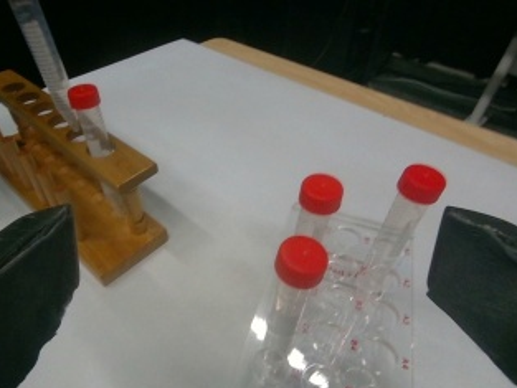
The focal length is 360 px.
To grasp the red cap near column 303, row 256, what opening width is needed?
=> About 20 mm across.
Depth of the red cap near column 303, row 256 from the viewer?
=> About 147 mm.
